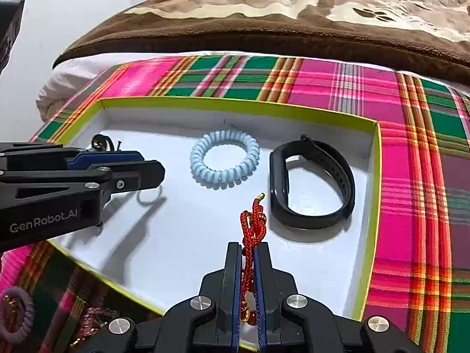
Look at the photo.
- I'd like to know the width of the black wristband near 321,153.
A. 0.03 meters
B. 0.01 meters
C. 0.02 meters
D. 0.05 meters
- D
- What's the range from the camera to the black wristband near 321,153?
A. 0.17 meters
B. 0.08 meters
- A
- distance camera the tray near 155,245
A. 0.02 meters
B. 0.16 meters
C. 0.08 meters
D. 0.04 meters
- B
